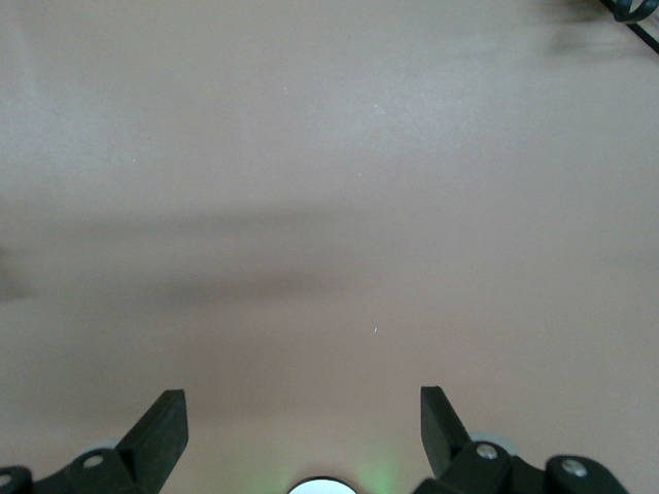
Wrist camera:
How much distance separates the camera from the spot at (261, 187)? In centimetres, please. Answer: 57.7 cm.
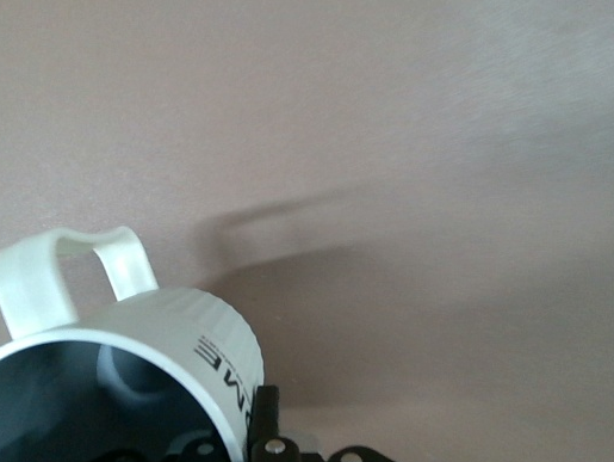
How much distance separates the camera from the spot at (75, 201)? In centimetres, please. Answer: 22.4 cm.
